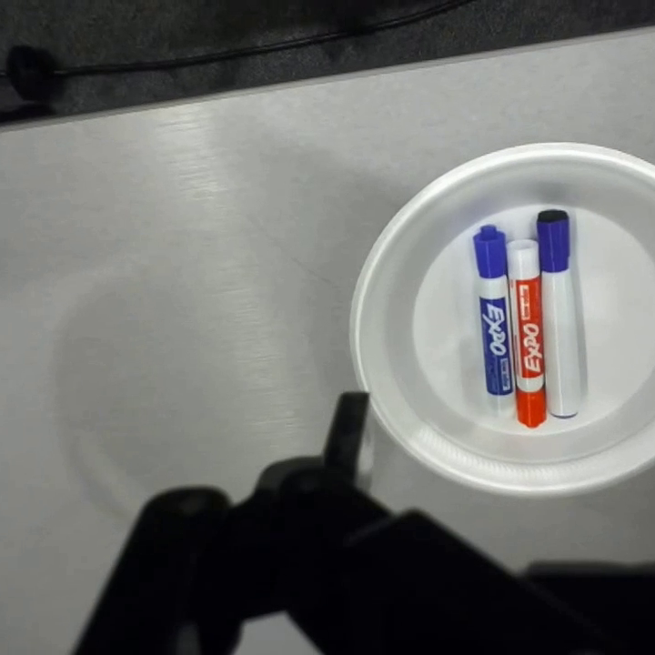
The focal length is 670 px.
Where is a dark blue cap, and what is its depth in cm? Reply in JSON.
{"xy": [550, 219], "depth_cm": 36.3}
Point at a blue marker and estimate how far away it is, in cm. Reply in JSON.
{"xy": [490, 237], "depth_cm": 37.1}
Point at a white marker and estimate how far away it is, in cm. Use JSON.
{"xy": [559, 301], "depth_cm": 38.2}
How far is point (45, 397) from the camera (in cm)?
43.9
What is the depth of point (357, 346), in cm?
39.2
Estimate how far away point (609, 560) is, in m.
0.492
